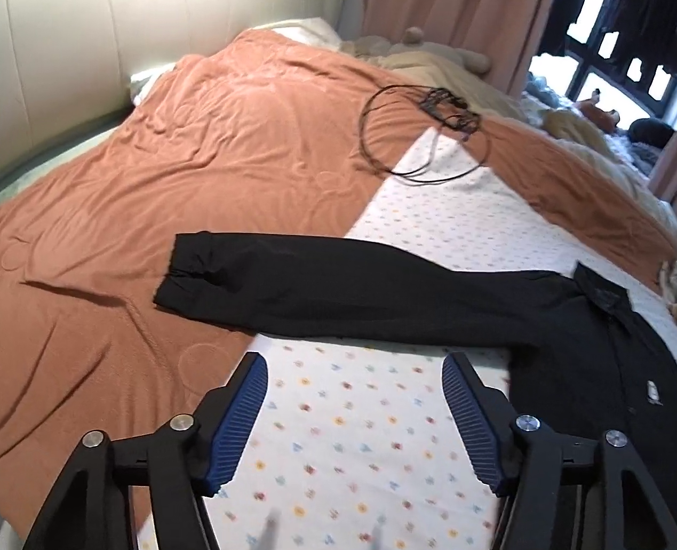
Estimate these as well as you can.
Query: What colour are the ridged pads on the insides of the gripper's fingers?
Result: Dark blue
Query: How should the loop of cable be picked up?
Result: Grasp the bundled part gently and lift it slowly so that the loose loop doesn't snag or tangle.
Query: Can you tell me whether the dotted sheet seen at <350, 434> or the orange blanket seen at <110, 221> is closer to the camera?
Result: the dotted sheet
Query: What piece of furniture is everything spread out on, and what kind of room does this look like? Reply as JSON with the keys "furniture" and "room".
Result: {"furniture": "bed", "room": "bedroom"}
